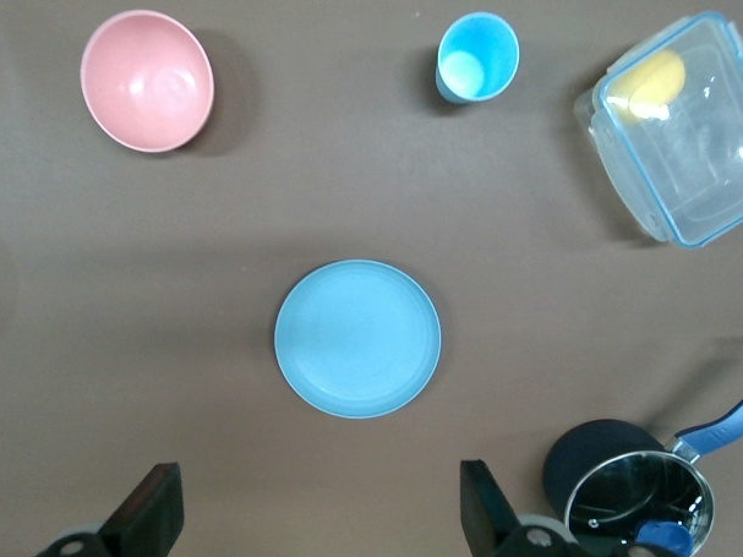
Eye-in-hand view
Given the gripper's current pointing direction, how far ahead of the fingertips is the blue plate near [358, 329]? (Unit: cm) Round it. Number only. 43
Tell me if the tool tip is pointed at the blue plate near [358, 329] with no more than 2.4 cm of miss. No
